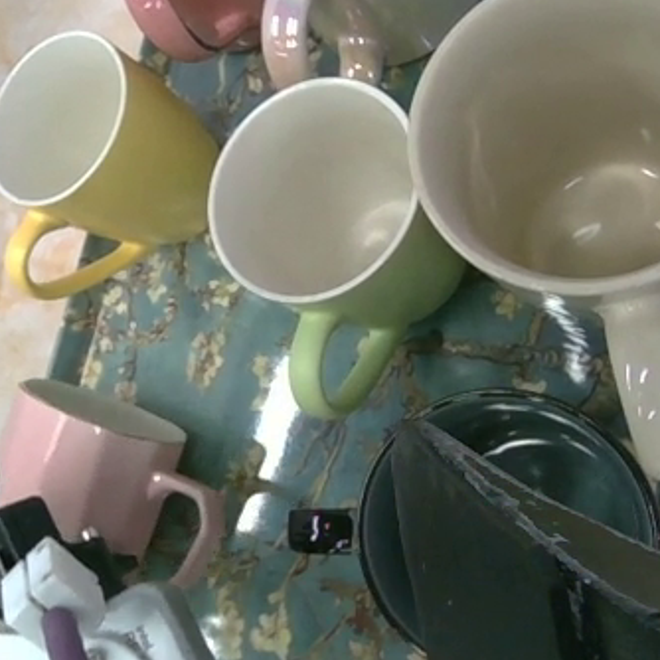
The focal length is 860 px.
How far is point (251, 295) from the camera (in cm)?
42.1
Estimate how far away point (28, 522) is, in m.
0.26
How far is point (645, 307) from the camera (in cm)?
21.7
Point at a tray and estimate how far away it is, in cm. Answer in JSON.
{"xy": [170, 340], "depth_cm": 44.1}
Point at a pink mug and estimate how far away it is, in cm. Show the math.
Pixel: (83, 449)
Opposite edges: (2, 432), (224, 523)
Span in the image = sqrt((224 - 2)**2 + (523 - 432)**2) = 240 px
True span ~ 10.8 cm
Depth = focal length * true span / span in the image = 860 * 10.8 / 240 = 38.7 cm
